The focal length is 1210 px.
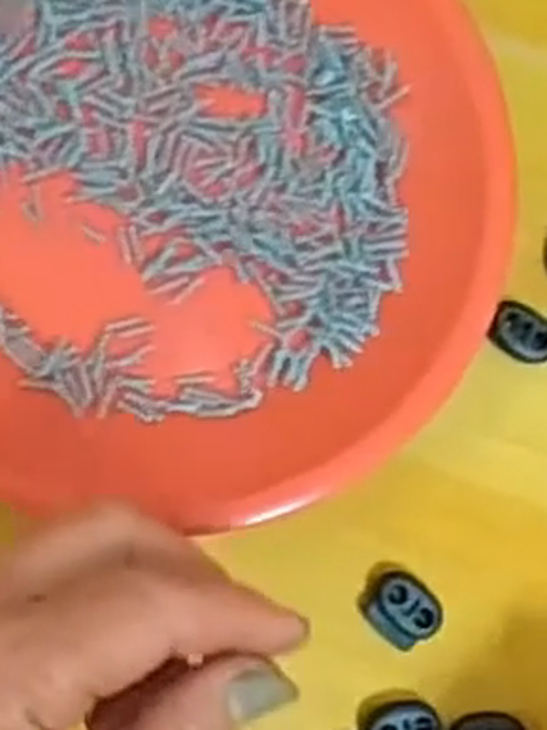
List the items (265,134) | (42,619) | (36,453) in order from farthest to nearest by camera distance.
1. (265,134)
2. (36,453)
3. (42,619)

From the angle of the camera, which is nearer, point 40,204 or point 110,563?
point 110,563

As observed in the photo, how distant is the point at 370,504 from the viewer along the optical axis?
0.364 metres

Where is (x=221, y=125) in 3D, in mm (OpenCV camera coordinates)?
(-16, -71, 362)

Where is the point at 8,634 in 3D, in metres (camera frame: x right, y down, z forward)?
(-0.053, 0.054, 0.236)

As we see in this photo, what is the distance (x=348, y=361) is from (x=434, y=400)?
2.9 cm

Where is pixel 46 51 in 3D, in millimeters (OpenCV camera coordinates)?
(-67, -93, 356)

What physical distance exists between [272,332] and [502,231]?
71 millimetres

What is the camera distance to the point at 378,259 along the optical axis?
363 millimetres

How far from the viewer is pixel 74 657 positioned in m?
0.242

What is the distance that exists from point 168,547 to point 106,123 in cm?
13.8

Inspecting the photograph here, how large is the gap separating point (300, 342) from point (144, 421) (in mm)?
52

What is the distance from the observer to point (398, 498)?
14.36 inches

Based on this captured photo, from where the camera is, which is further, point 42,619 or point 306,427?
point 306,427

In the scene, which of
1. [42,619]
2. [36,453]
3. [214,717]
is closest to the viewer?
[42,619]

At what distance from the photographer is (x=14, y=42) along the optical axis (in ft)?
1.157

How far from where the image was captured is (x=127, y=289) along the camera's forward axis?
352 mm

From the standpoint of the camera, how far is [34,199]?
351 millimetres

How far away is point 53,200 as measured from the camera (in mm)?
351

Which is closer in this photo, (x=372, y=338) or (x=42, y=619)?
(x=42, y=619)

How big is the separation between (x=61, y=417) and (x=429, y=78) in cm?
14.4

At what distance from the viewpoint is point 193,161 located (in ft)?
1.180

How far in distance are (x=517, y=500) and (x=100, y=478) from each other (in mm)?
127
